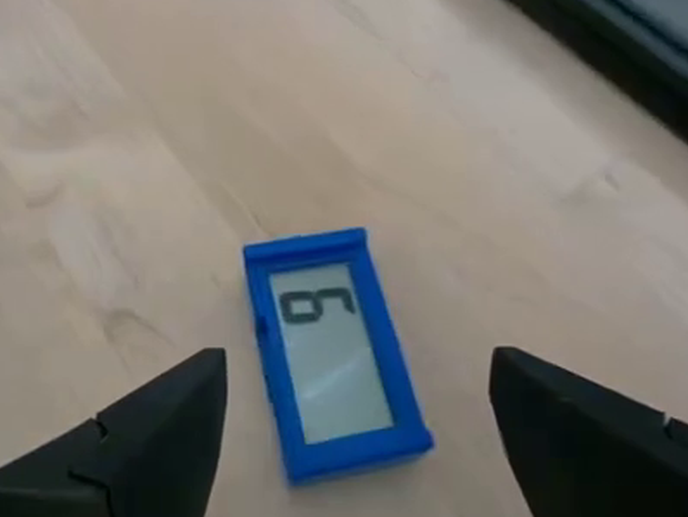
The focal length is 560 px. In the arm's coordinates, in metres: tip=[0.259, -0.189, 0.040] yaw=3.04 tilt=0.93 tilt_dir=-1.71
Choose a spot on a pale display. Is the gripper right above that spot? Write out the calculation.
Pale display: pixel (336, 357)
Going straight down, the gripper lands at: (338, 424)
Error right in the image ≈ -0.001 m
Error up in the image ≈ 0.018 m
Image right, in the arm's axes = (cos(yaw), sin(yaw)) = (cos(3.04), sin(3.04)) = (-0.995, 0.101)
Image up, in the arm's axes = (-sin(yaw), cos(yaw)) = (-0.101, -0.995)
Move = error right × image right + error up × image up = -0.001 × (-0.995, 0.101) + 0.018 × (-0.101, -0.995) = (-0.001, -0.018) m
Target = tip + move = (0.259, -0.189) + (-0.001, -0.018) = (0.258, -0.207) m
Length of the move = √((-0.001)² + (-0.018)²) = 0.018 m
Lined up (within 0.02 m)? 0.018 < 0.02, so yes
